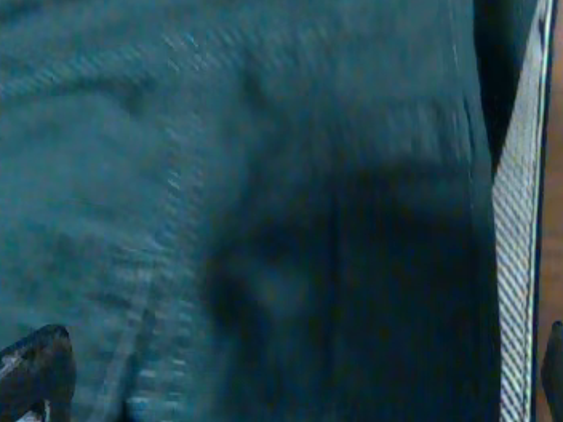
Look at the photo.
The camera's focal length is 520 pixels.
Based on this wrist cam shot, is the dark garment at 224,211 left of where the TCP is now? Write 1 for yes and 0 for no.
1
how much further does the gripper need to advance to be level with the dark garment at 224,211
No need to be exact.
Along where the gripper points, the separation between its tips and the dark garment at 224,211 is 0.07 m.
